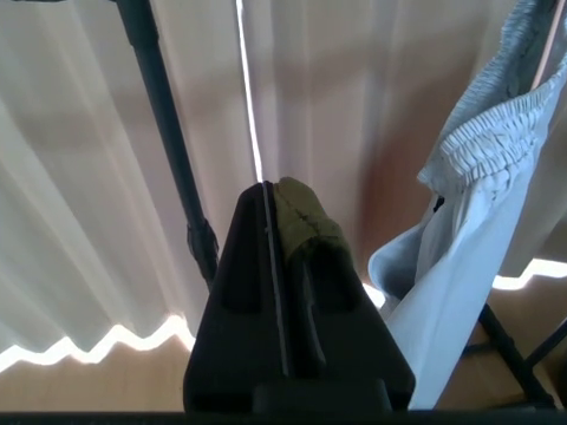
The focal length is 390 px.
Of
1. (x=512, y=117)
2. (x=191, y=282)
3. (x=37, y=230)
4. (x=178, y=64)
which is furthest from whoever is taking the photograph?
(x=191, y=282)

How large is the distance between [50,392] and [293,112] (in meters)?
1.053

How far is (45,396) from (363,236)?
1.005m

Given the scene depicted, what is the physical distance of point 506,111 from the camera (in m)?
0.290

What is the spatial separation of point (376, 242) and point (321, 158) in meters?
0.344

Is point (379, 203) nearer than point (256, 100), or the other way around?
point (256, 100)

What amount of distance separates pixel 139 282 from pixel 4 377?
0.571 m

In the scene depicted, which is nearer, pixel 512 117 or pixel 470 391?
pixel 512 117

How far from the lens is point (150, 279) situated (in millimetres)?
968

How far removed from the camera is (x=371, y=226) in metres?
0.957

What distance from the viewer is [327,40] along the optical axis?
600mm

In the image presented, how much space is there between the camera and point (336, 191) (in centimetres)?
83.9

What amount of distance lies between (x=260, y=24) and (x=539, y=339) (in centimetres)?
111.9

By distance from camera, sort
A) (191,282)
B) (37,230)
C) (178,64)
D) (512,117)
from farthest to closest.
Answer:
1. (191,282)
2. (37,230)
3. (178,64)
4. (512,117)

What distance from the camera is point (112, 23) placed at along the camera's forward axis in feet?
1.652

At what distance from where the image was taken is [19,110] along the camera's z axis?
22.41 inches

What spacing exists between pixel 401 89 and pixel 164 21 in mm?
410

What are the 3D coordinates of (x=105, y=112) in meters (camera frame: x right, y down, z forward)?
(-0.292, -0.164, 0.597)

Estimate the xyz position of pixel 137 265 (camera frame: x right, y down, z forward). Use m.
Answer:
(-0.363, 0.130, 0.911)

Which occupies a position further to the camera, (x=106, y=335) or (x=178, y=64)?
(x=106, y=335)

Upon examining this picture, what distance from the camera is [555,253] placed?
116.9cm

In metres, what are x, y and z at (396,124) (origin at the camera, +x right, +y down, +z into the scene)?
(0.209, -0.166, 0.744)

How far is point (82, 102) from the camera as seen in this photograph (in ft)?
1.912
